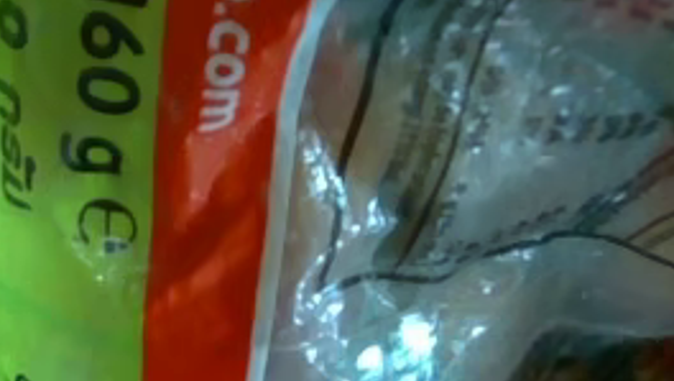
In camera coordinates, the point at column 302, row 226 has a depth of 0.070 meters.
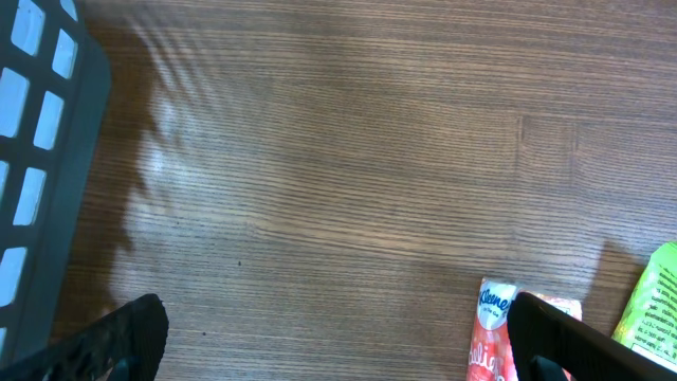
In camera coordinates, the point at column 540, row 194 has a depth of 0.216 meters.
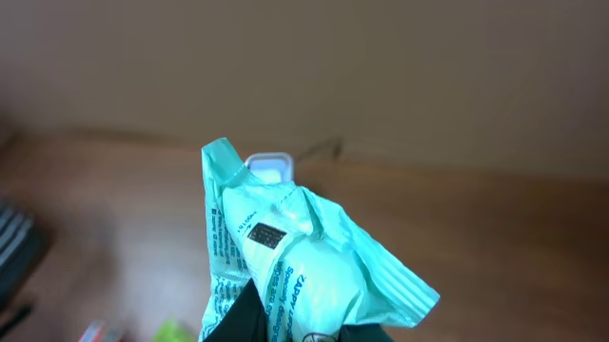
In camera coordinates, the point at column 172, row 132 has a depth of 0.677 meters.
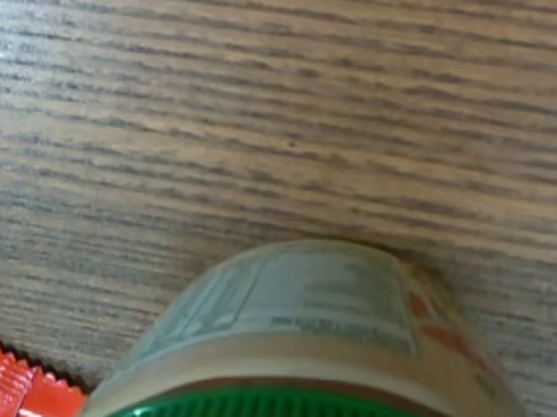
In camera coordinates, the point at column 75, row 355 has a depth of 0.127 meters.
